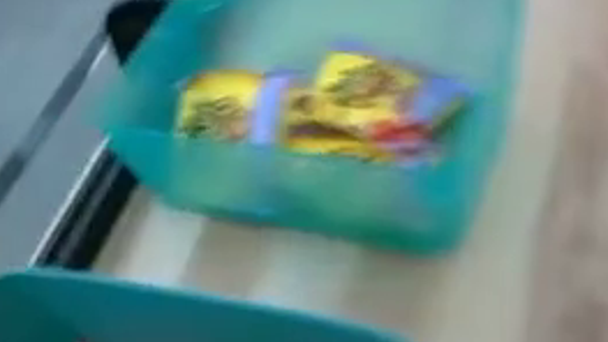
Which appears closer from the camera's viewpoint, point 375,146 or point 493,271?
point 493,271

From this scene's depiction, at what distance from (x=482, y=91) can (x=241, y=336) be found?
0.476 ft

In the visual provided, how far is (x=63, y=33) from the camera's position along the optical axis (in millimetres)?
2269

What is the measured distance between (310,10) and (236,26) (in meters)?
0.049

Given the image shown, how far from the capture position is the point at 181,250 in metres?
0.382

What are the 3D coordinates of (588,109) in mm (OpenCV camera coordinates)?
(138, -29, 390)

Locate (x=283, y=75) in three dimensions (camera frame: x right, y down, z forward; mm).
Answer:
(-12, -47, 385)

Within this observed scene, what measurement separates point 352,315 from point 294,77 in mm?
129

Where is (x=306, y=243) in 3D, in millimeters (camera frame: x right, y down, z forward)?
(0, 36, 368)

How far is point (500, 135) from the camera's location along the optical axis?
14.75 inches

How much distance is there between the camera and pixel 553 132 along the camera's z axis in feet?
1.260

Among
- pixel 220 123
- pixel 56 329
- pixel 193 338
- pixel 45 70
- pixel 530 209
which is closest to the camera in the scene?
pixel 193 338

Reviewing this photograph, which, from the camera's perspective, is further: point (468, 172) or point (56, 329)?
point (468, 172)

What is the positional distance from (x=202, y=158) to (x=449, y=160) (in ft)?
0.371

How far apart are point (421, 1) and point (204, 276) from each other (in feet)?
0.568

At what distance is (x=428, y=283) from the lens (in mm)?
338

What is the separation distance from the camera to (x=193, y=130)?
40.0cm

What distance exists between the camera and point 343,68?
1.335ft

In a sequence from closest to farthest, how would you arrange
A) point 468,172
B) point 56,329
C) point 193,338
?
1. point 193,338
2. point 56,329
3. point 468,172

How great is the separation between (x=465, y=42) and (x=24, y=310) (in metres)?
0.248

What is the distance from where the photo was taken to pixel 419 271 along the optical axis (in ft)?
1.126

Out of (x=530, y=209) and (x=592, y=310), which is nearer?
(x=592, y=310)

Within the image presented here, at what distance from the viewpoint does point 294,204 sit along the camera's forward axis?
1.162 ft
